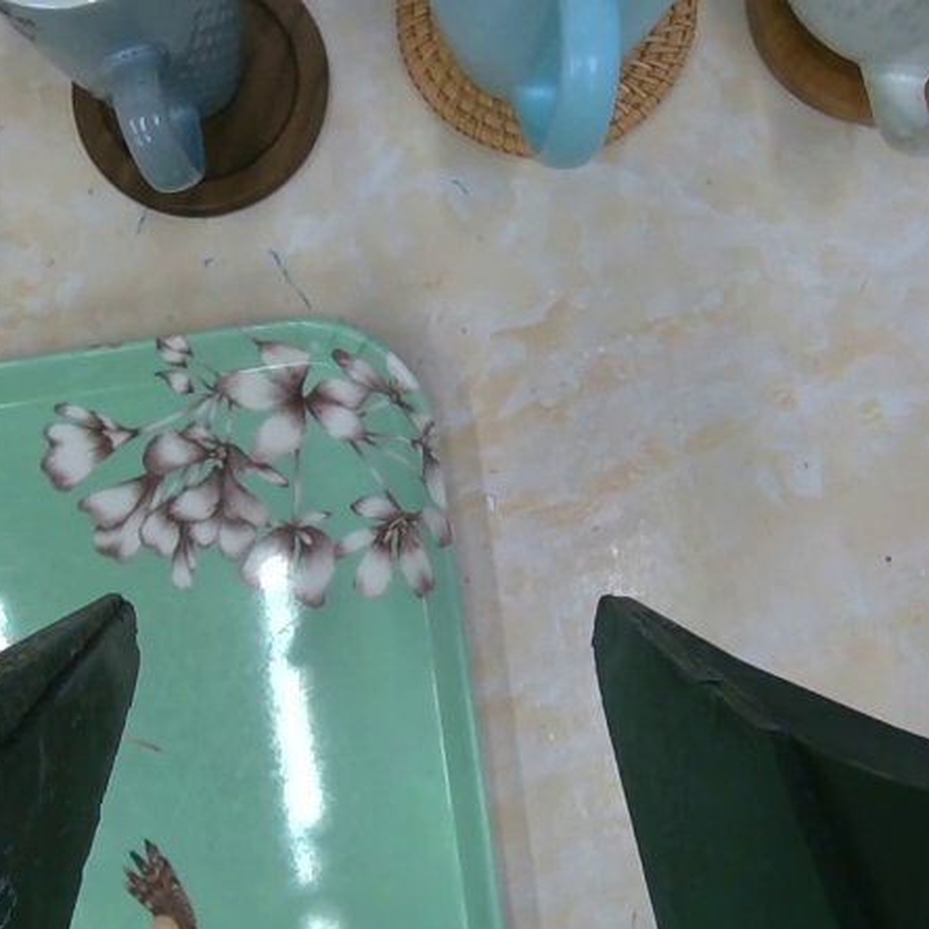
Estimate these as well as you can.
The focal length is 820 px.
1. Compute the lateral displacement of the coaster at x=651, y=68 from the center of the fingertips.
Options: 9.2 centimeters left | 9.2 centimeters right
9.2 centimeters right
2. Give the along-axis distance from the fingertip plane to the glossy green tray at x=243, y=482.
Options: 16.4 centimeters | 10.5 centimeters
10.5 centimeters
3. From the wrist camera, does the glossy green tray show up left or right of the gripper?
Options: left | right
left
